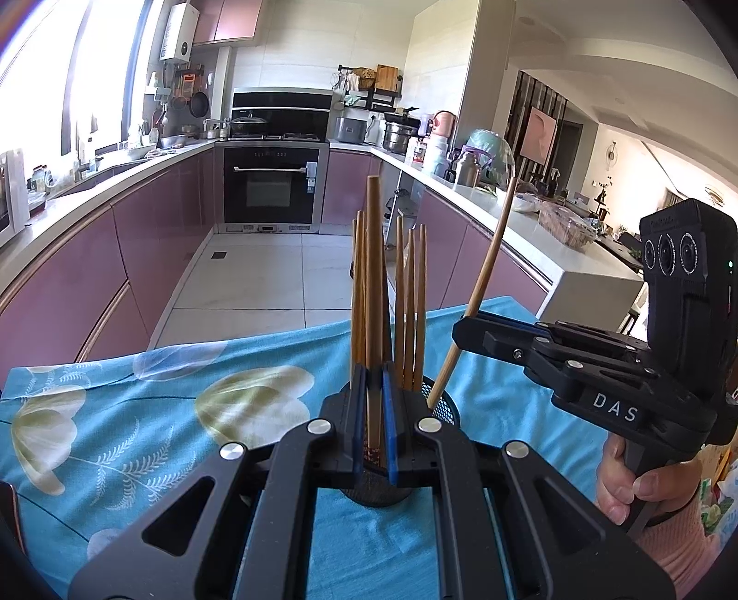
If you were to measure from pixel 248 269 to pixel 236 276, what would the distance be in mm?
113

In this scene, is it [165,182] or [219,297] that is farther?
[219,297]

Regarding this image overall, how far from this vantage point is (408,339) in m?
0.178

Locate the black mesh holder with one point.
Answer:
(445, 409)

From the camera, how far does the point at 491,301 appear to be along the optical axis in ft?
1.669

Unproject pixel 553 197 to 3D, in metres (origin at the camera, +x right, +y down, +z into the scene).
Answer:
(1.655, -0.917, 2.084)

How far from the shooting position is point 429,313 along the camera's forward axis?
1.441 feet

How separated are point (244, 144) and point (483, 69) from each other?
1748 mm

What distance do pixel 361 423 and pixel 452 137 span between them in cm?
177.4

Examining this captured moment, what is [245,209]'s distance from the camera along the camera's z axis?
2.088m

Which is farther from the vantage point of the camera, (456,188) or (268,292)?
(268,292)

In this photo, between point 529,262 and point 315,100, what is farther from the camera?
point 315,100

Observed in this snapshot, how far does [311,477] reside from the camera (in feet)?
0.205

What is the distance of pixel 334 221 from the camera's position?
2346mm

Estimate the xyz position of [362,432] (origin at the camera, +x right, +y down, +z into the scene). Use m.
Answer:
(-0.003, 0.042, 0.081)

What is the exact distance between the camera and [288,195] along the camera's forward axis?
211.1 centimetres

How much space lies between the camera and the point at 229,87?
5.905ft

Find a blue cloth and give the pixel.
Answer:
(139, 416)

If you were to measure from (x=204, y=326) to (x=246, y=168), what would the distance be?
1287 mm
